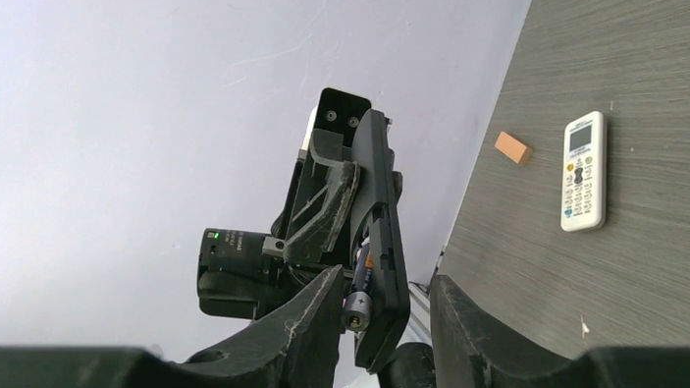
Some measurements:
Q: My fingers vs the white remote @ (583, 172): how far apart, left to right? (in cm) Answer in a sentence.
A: The lateral move that lines the hand up with the white remote @ (583, 172) is 20.5 centimetres to the right.
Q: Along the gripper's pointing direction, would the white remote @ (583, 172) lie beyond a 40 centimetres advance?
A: No.
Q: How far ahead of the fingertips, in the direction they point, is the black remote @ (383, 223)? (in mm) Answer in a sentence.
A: Along where the gripper points, the separation between its tips and the black remote @ (383, 223) is 25 millimetres.
